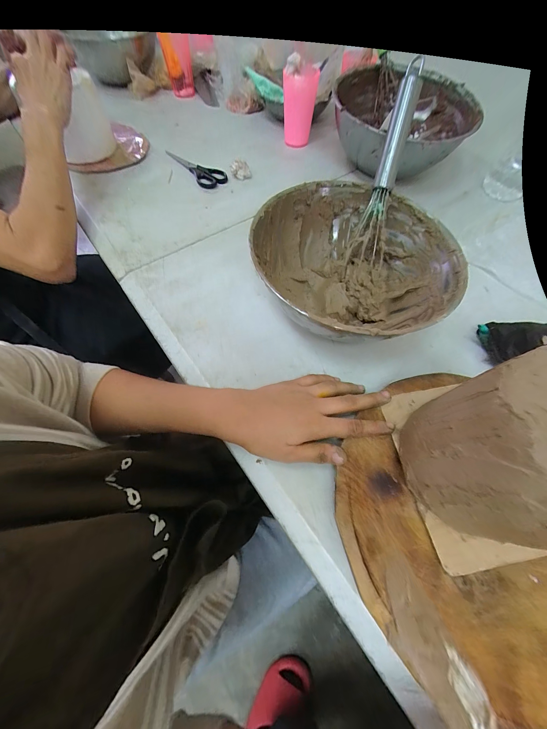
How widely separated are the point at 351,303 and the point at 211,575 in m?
0.386

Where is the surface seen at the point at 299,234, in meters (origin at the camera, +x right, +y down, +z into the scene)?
(0.038, -0.190, 0.370)

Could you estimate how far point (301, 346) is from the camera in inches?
13.28

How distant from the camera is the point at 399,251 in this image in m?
0.356

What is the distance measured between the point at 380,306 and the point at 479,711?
0.331 metres

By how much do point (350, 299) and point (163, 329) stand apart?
251 millimetres

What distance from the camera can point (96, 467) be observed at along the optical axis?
207mm

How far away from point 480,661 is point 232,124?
33.56 inches

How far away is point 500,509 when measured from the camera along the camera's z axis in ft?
0.521

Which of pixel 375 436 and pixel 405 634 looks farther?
pixel 375 436

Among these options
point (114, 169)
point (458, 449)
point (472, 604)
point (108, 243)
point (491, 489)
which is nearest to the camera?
point (491, 489)

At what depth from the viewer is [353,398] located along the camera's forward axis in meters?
0.269

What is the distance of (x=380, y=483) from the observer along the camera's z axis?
0.250 meters

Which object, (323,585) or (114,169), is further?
(114,169)

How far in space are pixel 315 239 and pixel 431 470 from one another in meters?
0.334

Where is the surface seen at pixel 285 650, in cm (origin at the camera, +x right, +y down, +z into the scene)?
(3.5, 83.1, 73.5)

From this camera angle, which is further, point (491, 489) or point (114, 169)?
point (114, 169)

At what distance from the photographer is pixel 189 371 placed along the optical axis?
0.314 meters

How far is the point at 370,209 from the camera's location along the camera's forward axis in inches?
13.18

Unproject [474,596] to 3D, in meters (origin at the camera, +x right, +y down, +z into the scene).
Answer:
(0.166, 0.191, 0.209)

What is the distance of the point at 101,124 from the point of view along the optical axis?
49.3cm

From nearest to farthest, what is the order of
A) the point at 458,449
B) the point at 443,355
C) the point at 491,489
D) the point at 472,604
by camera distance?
the point at 491,489 → the point at 458,449 → the point at 472,604 → the point at 443,355

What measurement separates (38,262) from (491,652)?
2.098ft
